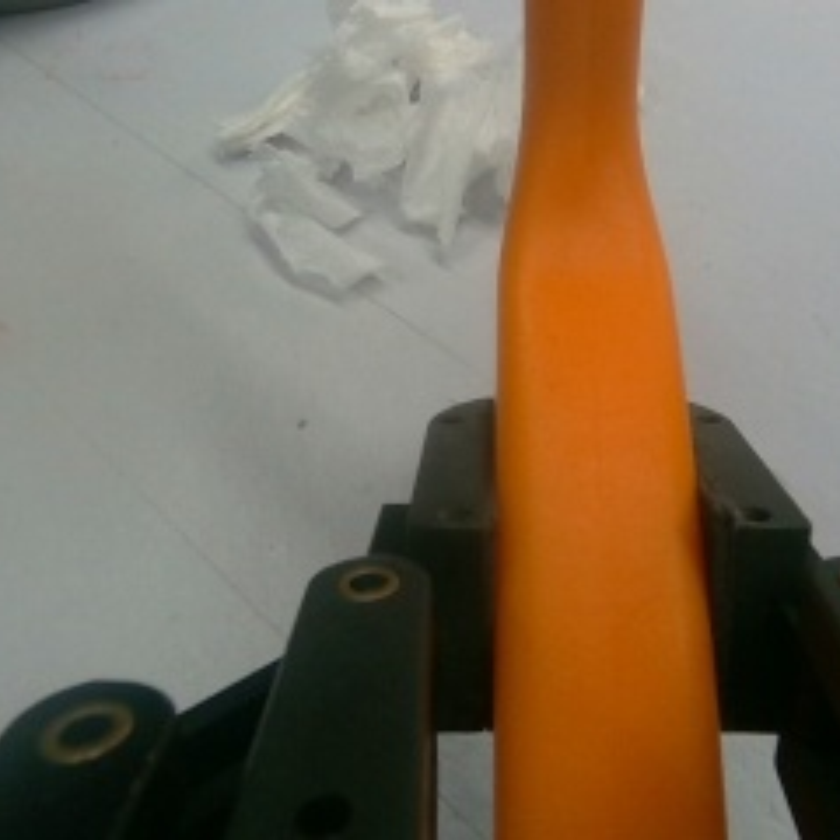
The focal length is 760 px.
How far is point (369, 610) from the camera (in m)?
0.067
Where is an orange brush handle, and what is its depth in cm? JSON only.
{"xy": [607, 708], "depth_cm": 7.3}
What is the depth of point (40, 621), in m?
0.191
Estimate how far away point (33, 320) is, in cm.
24.6
